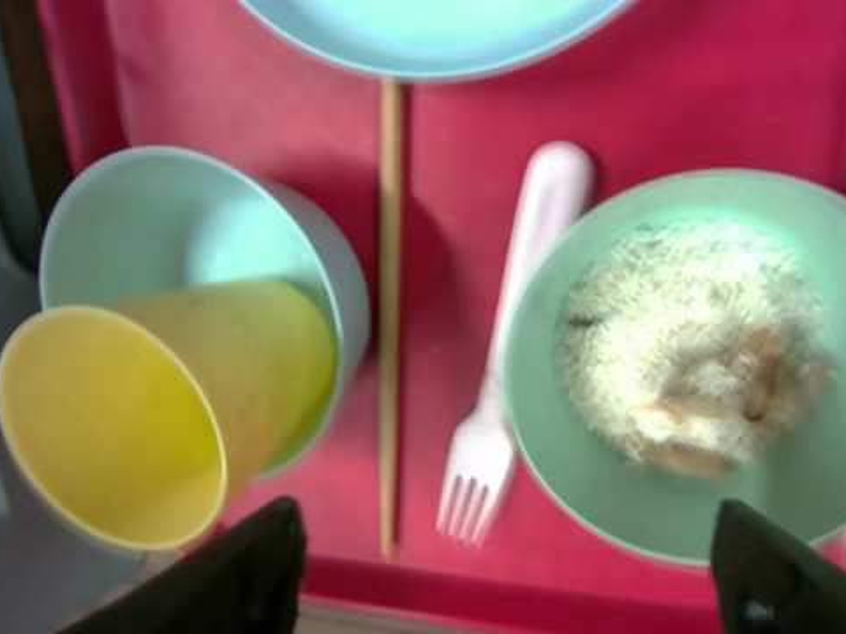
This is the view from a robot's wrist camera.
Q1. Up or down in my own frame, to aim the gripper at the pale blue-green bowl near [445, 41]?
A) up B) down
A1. A)

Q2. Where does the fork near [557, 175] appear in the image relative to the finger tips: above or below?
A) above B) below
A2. A)

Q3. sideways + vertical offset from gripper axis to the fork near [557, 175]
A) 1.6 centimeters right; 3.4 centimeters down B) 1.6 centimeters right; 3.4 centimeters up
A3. B)

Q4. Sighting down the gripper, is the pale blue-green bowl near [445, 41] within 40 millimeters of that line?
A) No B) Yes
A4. A)

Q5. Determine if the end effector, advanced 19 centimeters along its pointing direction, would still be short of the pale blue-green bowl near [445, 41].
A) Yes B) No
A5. B)

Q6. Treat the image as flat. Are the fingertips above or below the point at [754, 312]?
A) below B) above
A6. A)

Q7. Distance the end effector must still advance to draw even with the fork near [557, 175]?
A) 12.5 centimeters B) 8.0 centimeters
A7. A)

